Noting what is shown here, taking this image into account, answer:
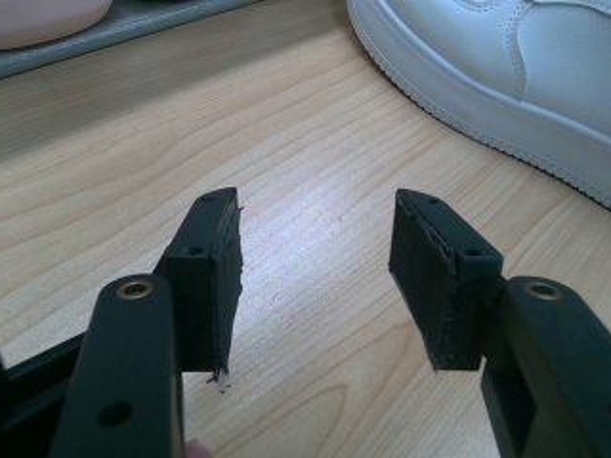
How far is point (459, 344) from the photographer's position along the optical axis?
84mm

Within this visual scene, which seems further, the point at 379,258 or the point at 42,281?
the point at 379,258

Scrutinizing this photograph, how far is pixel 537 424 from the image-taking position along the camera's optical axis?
0.059m

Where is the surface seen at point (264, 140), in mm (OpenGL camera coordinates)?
(-20, 44, -204)

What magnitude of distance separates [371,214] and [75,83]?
0.154 meters

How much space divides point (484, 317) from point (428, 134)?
17.3 centimetres

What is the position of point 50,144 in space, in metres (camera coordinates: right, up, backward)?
(-0.109, 0.036, -0.172)

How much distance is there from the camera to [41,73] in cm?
19.0

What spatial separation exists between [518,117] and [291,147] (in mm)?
123

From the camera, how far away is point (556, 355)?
59 millimetres

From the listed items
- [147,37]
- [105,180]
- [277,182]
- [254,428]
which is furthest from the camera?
[147,37]

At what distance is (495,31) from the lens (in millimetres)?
211

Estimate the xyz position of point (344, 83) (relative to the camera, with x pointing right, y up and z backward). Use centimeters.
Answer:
(2.2, 8.5, -24.1)

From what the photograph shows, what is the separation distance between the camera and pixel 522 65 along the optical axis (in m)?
0.211

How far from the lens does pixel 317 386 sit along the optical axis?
0.149 meters

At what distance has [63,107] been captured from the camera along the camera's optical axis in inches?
7.23

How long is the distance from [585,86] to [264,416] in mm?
211

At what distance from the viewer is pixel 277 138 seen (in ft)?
0.677

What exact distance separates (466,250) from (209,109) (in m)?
0.160

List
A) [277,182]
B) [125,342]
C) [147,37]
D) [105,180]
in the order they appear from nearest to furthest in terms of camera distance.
[125,342] < [105,180] < [277,182] < [147,37]

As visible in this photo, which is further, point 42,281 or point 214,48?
point 214,48

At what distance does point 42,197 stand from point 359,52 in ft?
0.648

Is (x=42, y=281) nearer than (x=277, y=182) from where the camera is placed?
Yes
